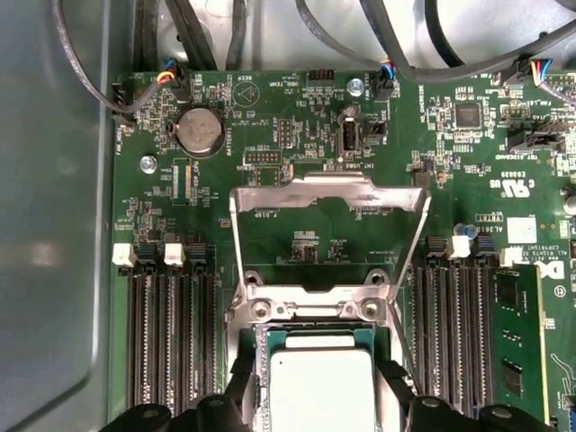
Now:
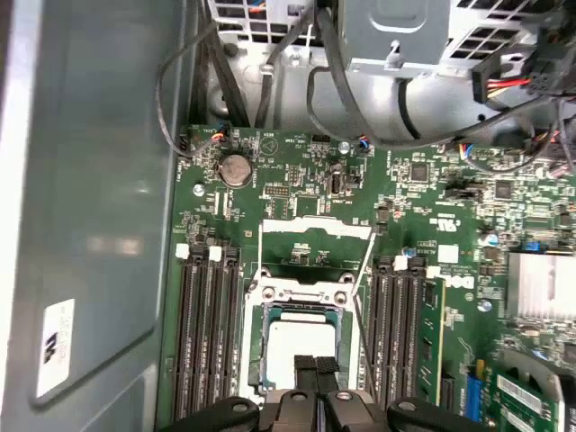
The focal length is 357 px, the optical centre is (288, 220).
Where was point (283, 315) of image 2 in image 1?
[289, 341]
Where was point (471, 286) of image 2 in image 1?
[561, 275]
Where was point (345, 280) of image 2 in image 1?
[374, 280]
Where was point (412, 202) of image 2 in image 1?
[462, 158]
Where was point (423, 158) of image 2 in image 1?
[471, 95]
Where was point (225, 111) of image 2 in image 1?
[183, 56]
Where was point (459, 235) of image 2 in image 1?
[535, 201]
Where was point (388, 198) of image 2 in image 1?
[426, 155]
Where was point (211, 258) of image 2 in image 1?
[168, 262]
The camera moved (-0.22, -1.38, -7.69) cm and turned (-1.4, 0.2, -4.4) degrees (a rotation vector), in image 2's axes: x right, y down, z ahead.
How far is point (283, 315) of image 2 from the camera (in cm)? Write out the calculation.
In image 1: (289, 341)
Lens distortion: small
Without the rotation = (289, 341) rotated by (1.4, -0.2, 4.4) degrees = (279, 331)
Disparity in y = 331 − 315 = 16 px
Pixels from centre = 331 − 220 = 111 px
Depth = (focal length × move down − pixels from centre × move ahead) ÷ disparity = (357 × (-1.38) − 111 × (-7.69)) ÷ 16 = (-492.66 − (-853.59)) ÷ 16 = 360.93 ÷ 16 = 22.6 cm
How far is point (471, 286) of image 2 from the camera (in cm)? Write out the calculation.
In image 1: (561, 275)
Lens distortion: small
Without the rotation = (561, 275) rotated by (1.4, -0.2, 4.4) degrees = (553, 287)
Disparity in x = 553 − 471 = 82 px
Pixels from centre = 553 − 288 = 265 px
Depth = (focal length × move right − pixels from centre × move ahead) ÷ disparity = (357 × (-0.22) − 265 × (-7.69)) ÷ 82 = (-78.54 − (-2037.85)) ÷ 82 = 1959.31 ÷ 82 = 23.9 cm
